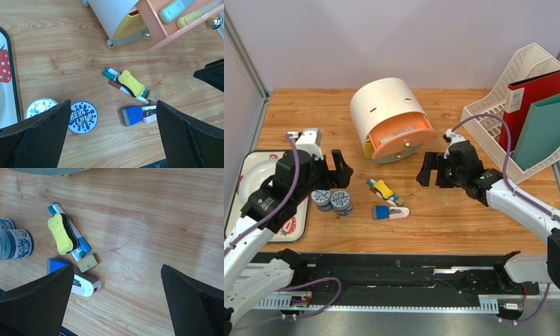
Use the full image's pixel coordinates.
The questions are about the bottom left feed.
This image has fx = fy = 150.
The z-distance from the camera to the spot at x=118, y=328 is 27.4 cm.
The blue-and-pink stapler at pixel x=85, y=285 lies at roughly 26.2 cm from the camera.
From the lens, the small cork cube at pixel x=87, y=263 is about 26.6 cm away.
